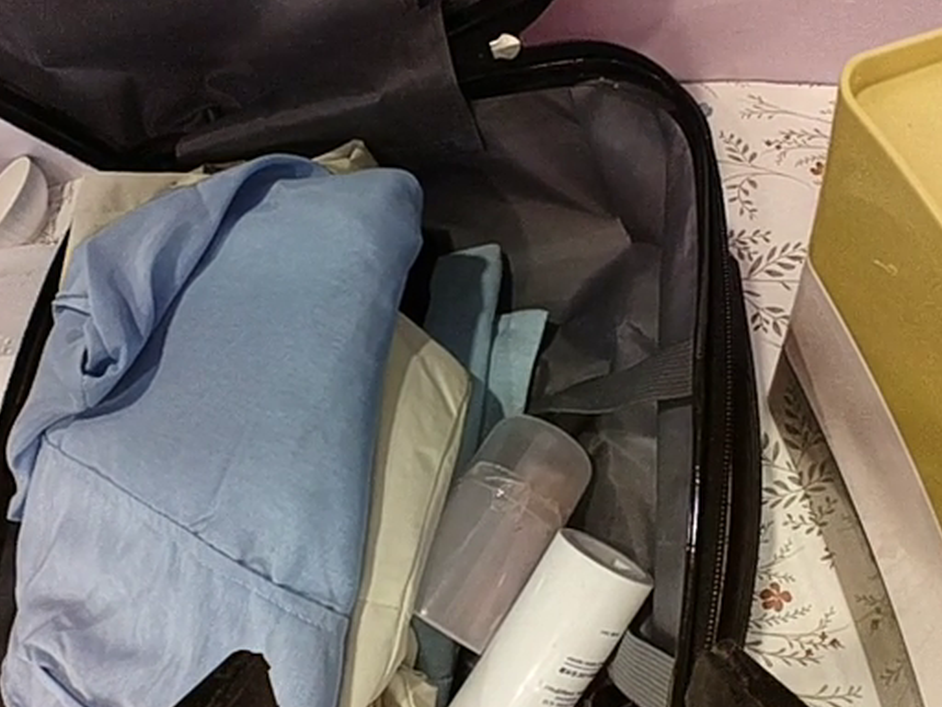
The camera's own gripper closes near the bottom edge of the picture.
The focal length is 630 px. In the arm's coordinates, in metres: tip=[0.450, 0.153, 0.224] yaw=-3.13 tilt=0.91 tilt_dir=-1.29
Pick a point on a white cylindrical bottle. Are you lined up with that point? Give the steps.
White cylindrical bottle: at (584, 595)
Spot straight below the gripper: (604, 648)
Error right in the picture ≈ -0.005 m
Error up in the picture ≈ 0.020 m
Picture right, in the arm's axes = (cos(yaw), sin(yaw)) = (cos(-3.13), sin(-3.13)) = (-1.000, -0.012)
Picture up, in the arm's axes = (-sin(yaw), cos(yaw)) = (0.012, -1.000)
Move = error right * picture right + error up * picture up = -0.005 * (-1.000, -0.012) + 0.020 * (0.012, -1.000) = (0.005, -0.020) m
New position = tip + move = (0.450, 0.153) + (0.005, -0.020) = (0.455, 0.133) m
Length of the move = sqrt(0.005^2 + (-0.020)^2) = 0.021 m
Lined up (within 0.02 m)? 0.021 >= 0.02, so no
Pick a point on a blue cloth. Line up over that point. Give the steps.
Blue cloth: at (195, 439)
Spot straight below the gripper: (604, 648)
Error right in the picture ≈ -0.143 m
Error up in the picture ≈ 0.080 m
Picture right, in the arm's axes = (cos(yaw), sin(yaw)) = (cos(-3.13), sin(-3.13)) = (-1.000, -0.012)
Picture up, in the arm's axes = (-sin(yaw), cos(yaw)) = (0.012, -1.000)
Move = error right * picture right + error up * picture up = -0.143 * (-1.000, -0.012) + 0.080 * (0.012, -1.000) = (0.144, -0.078) m
New position = tip + move = (0.450, 0.153) + (0.144, -0.078) = (0.594, 0.075) m
Length of the move = sqrt(0.144^2 + (-0.078)^2) = 0.164 m
Lined up before the move (within 0.02 m)? 0.164 >= 0.02, so no
